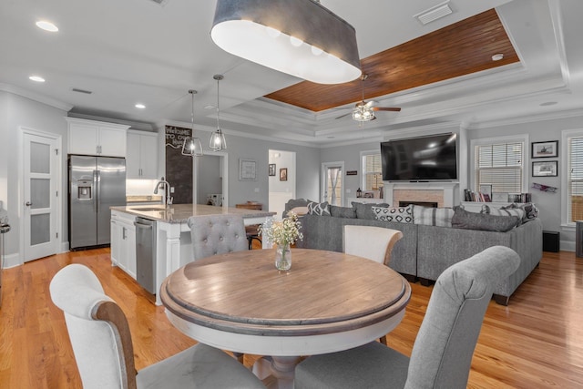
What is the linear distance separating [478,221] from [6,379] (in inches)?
161

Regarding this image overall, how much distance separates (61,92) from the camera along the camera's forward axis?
15.2ft

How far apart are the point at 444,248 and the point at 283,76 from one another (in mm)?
2814

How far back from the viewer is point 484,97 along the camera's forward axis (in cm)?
516

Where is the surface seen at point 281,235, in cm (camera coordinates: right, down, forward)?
(-5, 21, 157)

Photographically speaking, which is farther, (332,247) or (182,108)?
(182,108)

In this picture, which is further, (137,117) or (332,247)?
(137,117)

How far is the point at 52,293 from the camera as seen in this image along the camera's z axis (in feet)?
2.83

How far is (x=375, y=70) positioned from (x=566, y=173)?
166 inches

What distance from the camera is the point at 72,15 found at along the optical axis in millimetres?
2592

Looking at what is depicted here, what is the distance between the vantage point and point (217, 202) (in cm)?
839

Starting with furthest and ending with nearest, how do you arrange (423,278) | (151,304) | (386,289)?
(423,278)
(151,304)
(386,289)

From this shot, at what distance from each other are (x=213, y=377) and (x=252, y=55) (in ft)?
4.86

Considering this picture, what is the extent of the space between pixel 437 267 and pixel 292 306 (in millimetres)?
2935

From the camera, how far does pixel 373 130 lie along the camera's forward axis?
7578 mm

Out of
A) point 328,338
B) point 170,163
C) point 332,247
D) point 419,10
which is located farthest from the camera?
point 170,163

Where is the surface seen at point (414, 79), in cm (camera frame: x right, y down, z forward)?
(206, -193, 510)

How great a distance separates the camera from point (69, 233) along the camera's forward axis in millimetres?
5508

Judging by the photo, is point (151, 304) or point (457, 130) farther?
point (457, 130)

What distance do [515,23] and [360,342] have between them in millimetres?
3529

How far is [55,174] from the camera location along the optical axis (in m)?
5.21

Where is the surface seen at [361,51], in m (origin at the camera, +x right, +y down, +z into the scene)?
(0.72, -1.49, 3.15)

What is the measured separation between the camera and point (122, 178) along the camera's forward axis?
6.00 m
